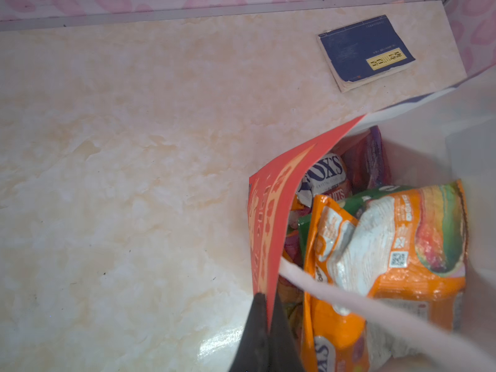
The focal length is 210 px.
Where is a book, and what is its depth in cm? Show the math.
Location: (366, 53)
Edges: (356, 23), (377, 78)
Size in pixels = sqrt((377 - 356)^2 + (78 - 23)^2) = 59 px
True size ≈ 13.5 cm
Distance from the camera = focal length * true size / size in pixels = 210 * 13.5 / 59 = 48.1 cm
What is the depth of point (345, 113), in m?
0.441
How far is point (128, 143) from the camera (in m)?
0.366
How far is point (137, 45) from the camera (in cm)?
39.3
